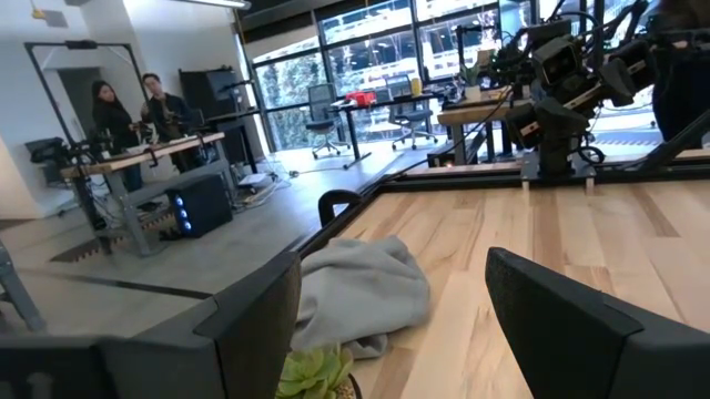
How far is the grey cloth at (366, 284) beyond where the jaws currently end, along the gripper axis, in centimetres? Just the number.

23.9

